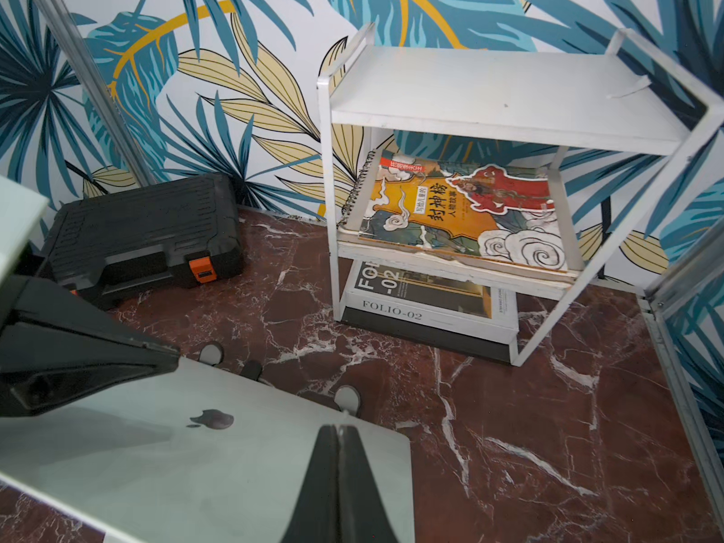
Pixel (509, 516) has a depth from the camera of 38.8 centimeters.
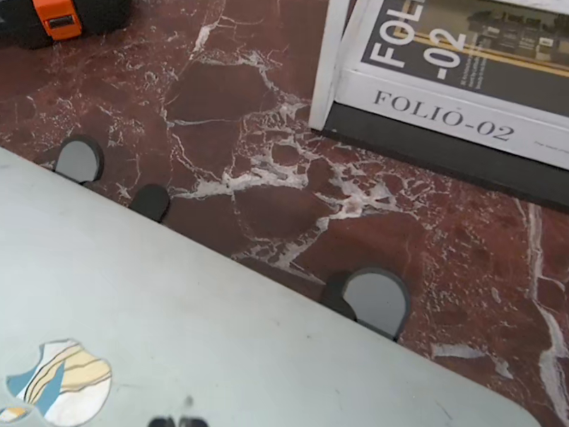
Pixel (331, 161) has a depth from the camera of 42.3 centimeters.
